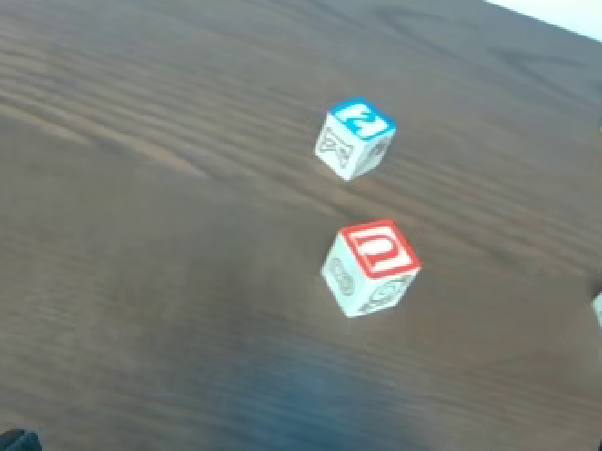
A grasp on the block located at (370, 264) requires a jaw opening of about 42 millimeters.
